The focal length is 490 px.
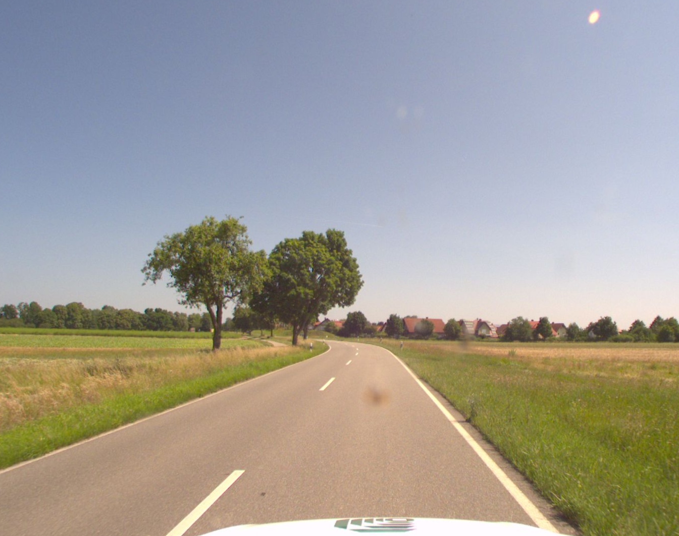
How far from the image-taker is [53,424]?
8337 millimetres

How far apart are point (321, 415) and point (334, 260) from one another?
3786 cm

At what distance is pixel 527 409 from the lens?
829cm

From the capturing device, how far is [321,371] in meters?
20.3

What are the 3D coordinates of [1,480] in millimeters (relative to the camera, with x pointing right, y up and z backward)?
(-3771, -2349, -5429)

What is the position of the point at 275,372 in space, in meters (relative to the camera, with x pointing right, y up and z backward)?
(-2.72, -4.39, -20.62)

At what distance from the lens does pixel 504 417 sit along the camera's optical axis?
7.16m

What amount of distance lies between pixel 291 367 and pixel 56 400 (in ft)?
47.3

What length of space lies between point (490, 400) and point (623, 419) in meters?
2.91

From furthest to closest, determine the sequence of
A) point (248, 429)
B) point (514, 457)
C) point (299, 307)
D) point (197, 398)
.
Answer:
point (299, 307), point (197, 398), point (248, 429), point (514, 457)

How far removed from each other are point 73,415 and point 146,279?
18.1 meters

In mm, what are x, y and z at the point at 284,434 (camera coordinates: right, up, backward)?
(-850, -2538, -7368)

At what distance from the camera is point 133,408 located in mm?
9674

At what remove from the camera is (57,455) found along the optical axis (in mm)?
6554

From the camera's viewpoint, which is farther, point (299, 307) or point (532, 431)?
point (299, 307)

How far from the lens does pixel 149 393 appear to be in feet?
37.5

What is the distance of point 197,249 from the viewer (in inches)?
968

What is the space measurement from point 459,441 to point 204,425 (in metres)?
4.40

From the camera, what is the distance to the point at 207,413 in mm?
9880

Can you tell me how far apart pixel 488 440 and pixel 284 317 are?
132ft

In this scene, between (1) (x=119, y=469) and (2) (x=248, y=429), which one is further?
(2) (x=248, y=429)

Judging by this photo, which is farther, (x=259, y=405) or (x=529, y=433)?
(x=259, y=405)

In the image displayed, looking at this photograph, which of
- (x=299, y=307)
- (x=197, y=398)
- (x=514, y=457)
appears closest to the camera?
(x=514, y=457)
